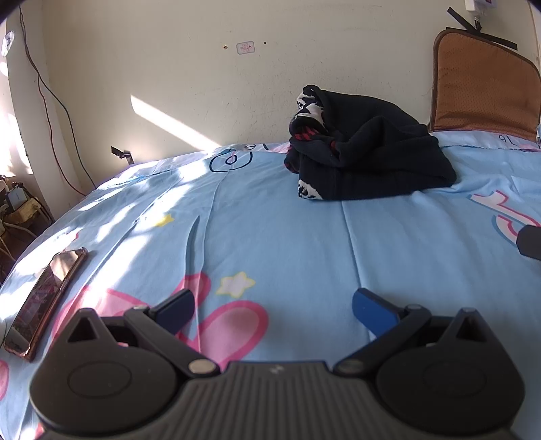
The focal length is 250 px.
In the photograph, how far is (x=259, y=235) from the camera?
0.738ft

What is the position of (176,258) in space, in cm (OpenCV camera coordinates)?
(-9.0, 2.4, 21.5)

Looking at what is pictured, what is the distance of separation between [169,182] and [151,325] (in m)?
0.358

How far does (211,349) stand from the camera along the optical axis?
0.138 m

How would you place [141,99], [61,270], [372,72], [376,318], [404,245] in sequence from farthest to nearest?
[141,99], [372,72], [61,270], [404,245], [376,318]

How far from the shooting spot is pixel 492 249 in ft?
0.499

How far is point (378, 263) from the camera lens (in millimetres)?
172

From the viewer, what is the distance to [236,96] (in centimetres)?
43.9

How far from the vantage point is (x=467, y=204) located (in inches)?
8.15

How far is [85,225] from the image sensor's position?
1.047 feet

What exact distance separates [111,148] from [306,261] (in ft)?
1.973

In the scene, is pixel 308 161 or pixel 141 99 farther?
pixel 141 99

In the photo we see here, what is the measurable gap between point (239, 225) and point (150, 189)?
0.232m

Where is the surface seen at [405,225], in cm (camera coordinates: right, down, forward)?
(11.3, -0.6, 20.0)

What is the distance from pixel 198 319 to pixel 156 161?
1.561 ft

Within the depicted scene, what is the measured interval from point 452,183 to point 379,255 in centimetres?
15.2

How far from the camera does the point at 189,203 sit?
30.8 cm

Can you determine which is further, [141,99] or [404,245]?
[141,99]

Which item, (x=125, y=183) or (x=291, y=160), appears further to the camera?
(x=125, y=183)

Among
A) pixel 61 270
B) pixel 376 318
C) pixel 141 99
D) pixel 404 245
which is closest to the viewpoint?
pixel 376 318

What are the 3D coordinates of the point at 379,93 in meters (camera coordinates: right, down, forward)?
(0.198, -0.267, 0.402)

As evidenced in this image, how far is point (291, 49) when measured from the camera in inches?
14.74

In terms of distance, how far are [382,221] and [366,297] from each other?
109mm
